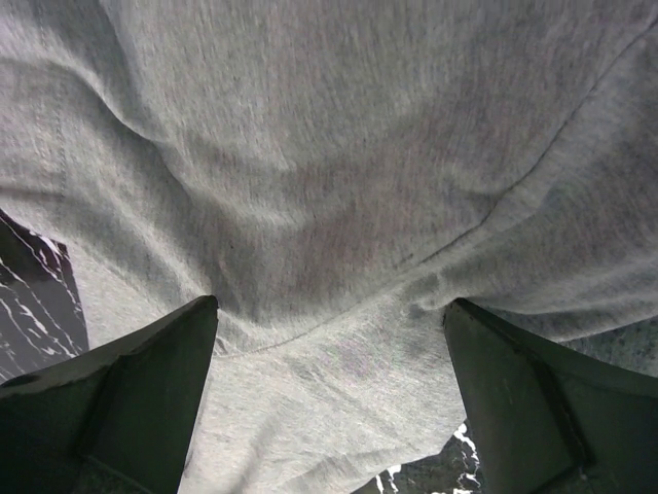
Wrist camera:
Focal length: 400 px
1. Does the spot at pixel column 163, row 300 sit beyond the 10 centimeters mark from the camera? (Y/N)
Y.
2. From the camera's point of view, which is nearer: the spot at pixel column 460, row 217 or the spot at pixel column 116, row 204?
spot at pixel column 460, row 217
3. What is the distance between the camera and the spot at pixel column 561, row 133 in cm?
10.1
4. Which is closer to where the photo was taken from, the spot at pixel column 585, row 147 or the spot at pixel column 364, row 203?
spot at pixel column 585, row 147
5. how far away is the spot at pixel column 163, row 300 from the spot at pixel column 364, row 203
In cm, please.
11.2
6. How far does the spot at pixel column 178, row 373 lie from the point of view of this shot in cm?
11.3
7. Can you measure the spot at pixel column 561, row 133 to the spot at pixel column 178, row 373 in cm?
12.0
